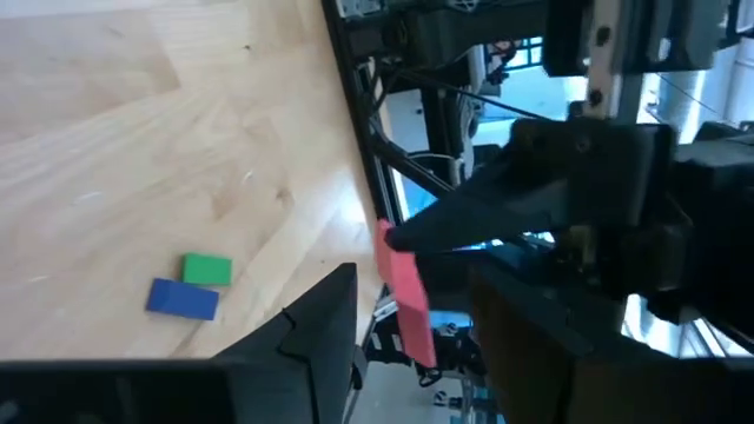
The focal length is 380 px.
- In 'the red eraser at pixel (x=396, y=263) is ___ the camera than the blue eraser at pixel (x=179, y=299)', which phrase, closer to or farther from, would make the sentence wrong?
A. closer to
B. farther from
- B
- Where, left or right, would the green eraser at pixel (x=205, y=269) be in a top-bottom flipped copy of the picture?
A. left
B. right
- A
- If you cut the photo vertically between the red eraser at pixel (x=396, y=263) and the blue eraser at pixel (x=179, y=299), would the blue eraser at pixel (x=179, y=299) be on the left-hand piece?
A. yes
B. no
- A
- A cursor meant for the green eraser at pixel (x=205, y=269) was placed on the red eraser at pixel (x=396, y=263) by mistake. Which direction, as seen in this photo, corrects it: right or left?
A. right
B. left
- B
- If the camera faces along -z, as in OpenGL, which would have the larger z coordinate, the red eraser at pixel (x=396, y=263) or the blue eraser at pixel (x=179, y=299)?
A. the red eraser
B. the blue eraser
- A
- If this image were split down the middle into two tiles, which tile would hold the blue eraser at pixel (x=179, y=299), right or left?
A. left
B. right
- A
